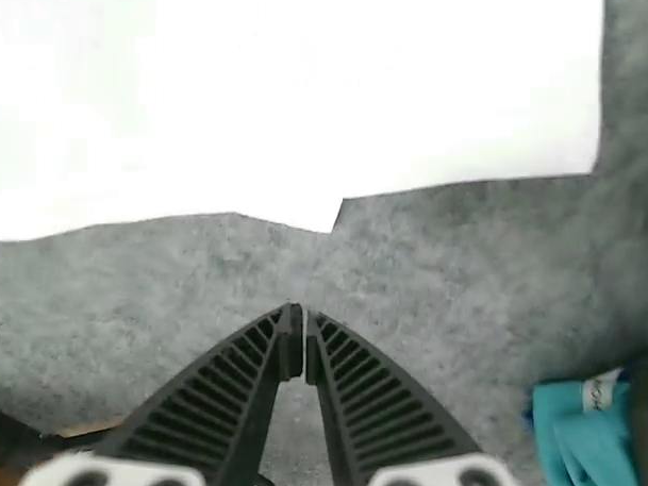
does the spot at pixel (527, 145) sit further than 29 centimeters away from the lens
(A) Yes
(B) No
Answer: B
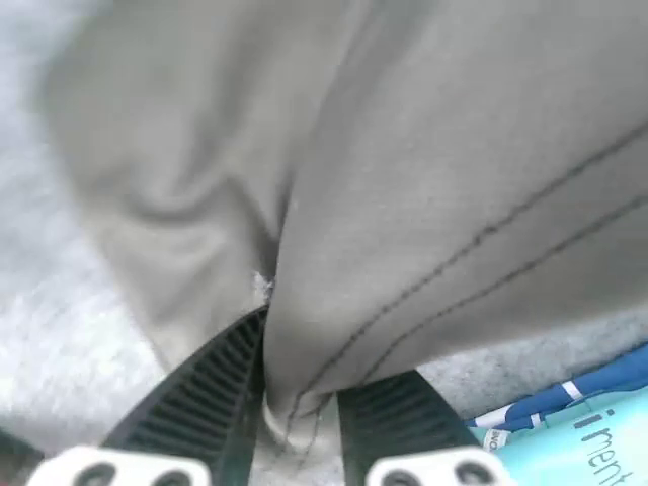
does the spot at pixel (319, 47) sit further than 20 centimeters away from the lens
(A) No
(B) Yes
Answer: A
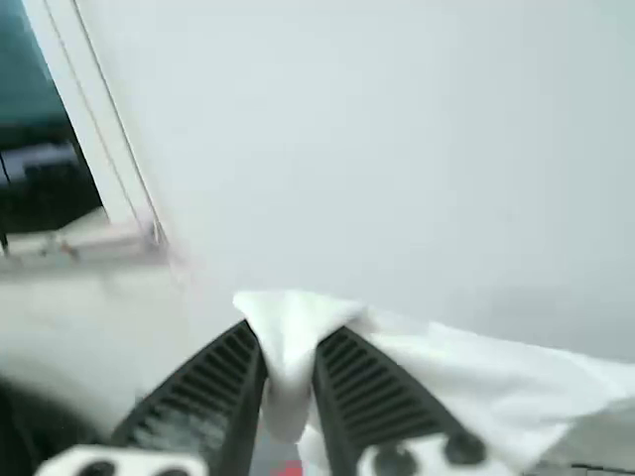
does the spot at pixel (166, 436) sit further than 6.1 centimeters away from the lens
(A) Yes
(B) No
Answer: A
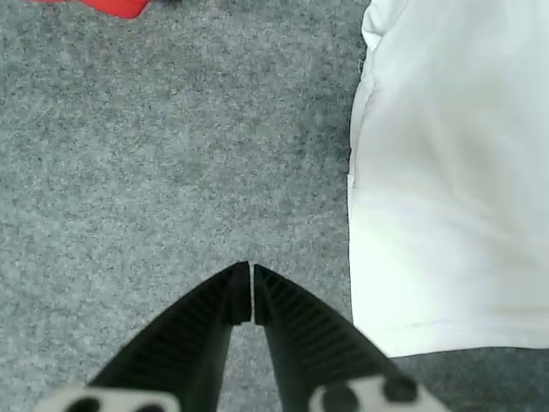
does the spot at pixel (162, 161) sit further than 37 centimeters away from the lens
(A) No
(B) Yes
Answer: A
